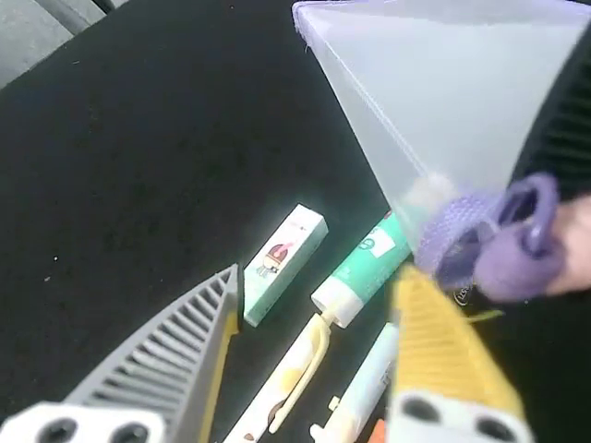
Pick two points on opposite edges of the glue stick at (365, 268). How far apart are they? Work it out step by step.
Real size: about 1.9 cm
Endpoints: (349, 254), (382, 284)
Size in the image = sqrt((382 - 349)^2 + (284 - 254)^2) = 45 px
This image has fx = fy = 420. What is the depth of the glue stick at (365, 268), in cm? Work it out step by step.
Depth = focal length * real size / size in the image = 420 * 1.9 / 45 = 17.7 cm
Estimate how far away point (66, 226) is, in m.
0.278
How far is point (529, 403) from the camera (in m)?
0.155
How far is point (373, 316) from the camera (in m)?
0.186
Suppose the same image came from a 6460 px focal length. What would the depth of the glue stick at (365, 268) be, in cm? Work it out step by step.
Depth = focal length * real size / size in the image = 6460 * 1.9 / 45 = 272.8 cm
